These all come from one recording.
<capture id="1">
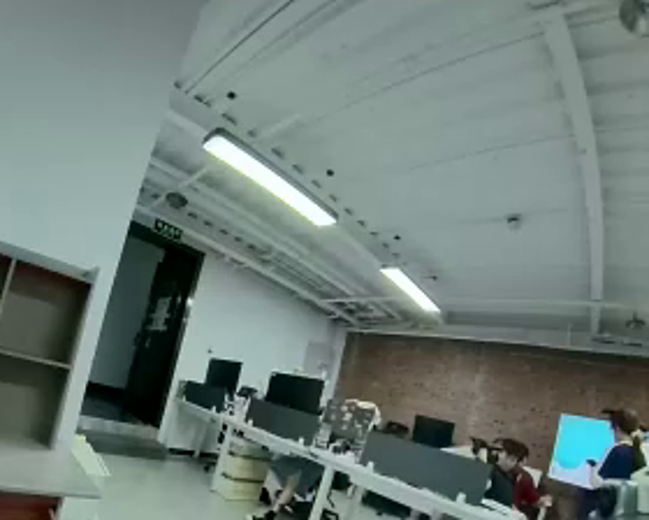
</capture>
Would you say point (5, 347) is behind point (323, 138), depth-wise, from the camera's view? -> Nope.
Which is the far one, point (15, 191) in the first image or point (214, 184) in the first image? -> Point (214, 184) in the first image.
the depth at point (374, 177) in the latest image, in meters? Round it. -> Roughly 3.0 metres.
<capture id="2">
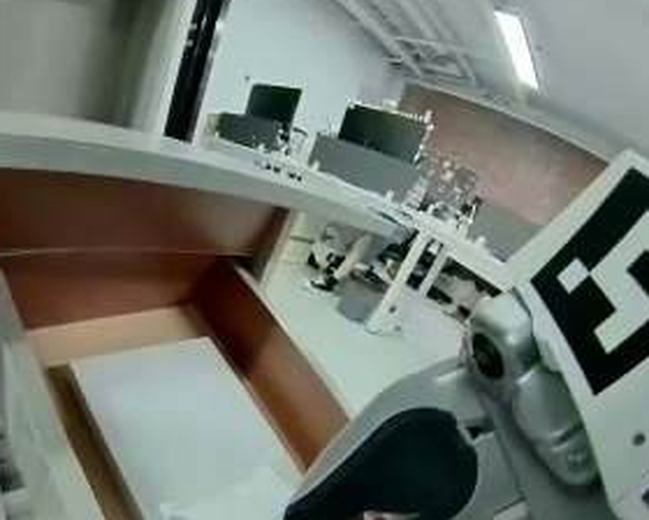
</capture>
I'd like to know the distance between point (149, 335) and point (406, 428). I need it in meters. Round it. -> Roughly 0.2 metres.
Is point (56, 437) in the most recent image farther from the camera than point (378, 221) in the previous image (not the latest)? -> Nope.
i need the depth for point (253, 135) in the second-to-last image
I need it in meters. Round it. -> Roughly 2.7 metres.
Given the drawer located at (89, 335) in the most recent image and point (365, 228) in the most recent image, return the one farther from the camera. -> Point (365, 228) in the most recent image.
